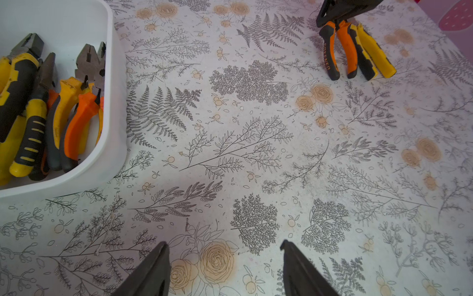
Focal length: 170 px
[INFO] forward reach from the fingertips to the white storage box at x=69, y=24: 22.6 cm
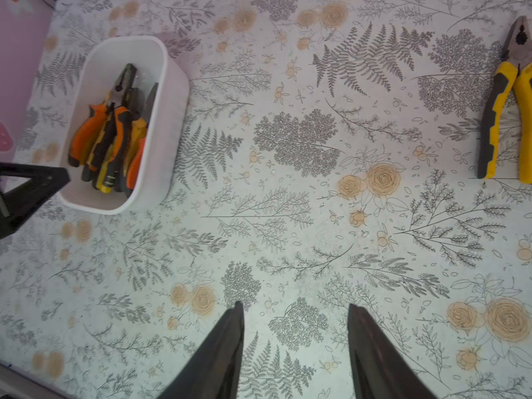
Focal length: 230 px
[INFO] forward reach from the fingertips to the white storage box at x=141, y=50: 34.6 cm
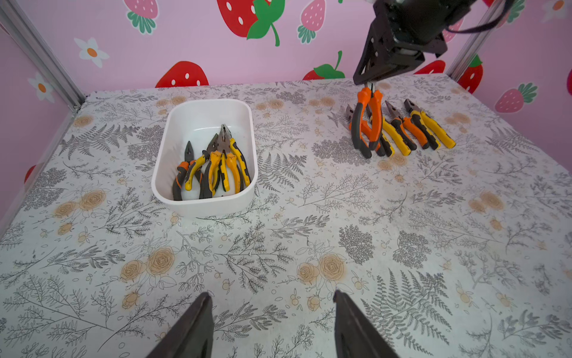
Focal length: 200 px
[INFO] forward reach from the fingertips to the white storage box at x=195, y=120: 37.4 cm
